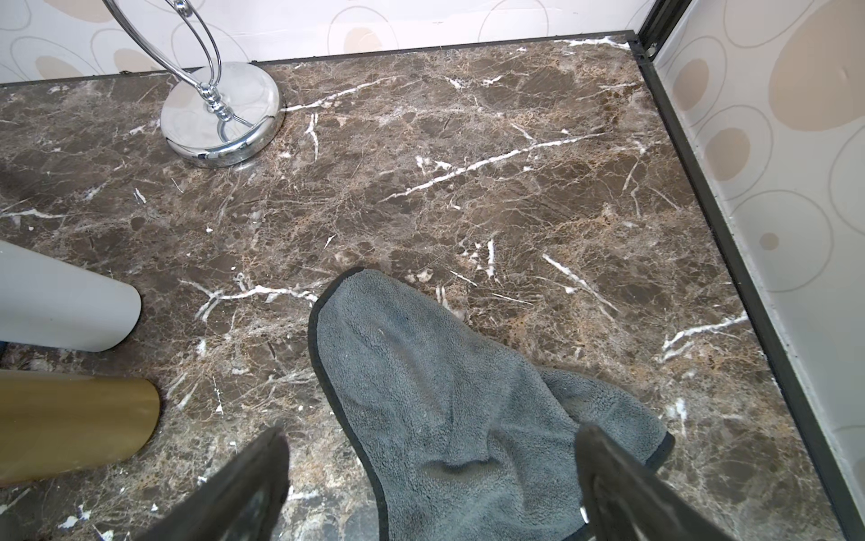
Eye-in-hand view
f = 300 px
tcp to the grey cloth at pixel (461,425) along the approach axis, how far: 3.9 inches.
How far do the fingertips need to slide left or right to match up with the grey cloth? Right: 0.9 inches.
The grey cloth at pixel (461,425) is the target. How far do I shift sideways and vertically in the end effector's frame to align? Right: 0.9 inches, then down: 4.8 inches.
